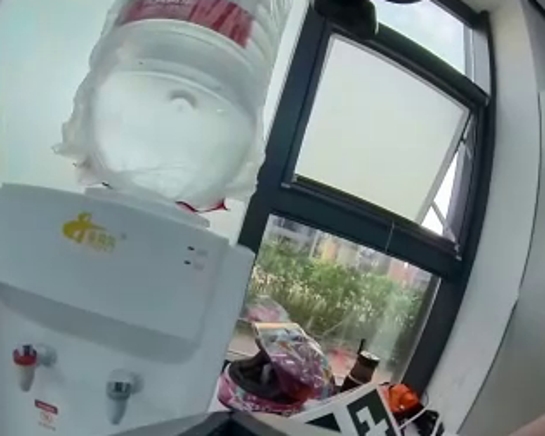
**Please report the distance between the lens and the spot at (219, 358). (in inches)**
8.7 in

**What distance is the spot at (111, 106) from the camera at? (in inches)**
10.4 in

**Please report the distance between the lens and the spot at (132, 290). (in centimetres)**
20.2 cm

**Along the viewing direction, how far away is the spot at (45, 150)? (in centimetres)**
85.5 cm

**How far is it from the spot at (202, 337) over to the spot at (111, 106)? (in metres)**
0.271 m

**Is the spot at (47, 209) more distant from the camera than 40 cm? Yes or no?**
no

